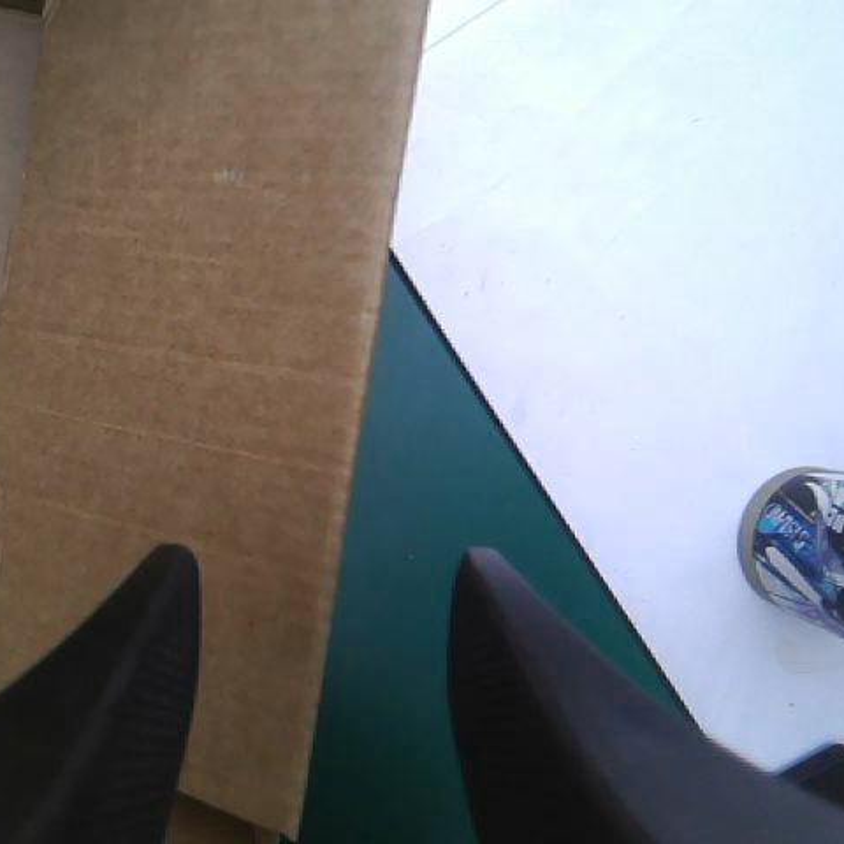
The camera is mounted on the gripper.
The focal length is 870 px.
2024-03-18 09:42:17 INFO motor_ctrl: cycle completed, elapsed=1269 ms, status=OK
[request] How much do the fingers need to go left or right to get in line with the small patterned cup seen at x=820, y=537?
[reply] Right: 15.5 cm.
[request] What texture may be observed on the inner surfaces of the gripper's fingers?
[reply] The inner surfaces of the fingers have fine ridges.
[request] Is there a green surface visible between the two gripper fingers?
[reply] Yes, there is.
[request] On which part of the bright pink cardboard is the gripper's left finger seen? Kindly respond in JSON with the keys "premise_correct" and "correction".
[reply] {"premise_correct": false, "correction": "The cardboard is brown, not bright pink; the left finger is seen over its lower part."}
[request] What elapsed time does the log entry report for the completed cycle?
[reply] 1269 ms
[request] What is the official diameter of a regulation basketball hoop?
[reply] A regulation basketball hoop has an inner diameter of 18 inches, or approximately 46 centimetres.
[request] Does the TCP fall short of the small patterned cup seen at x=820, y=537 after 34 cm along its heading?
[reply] Nope.
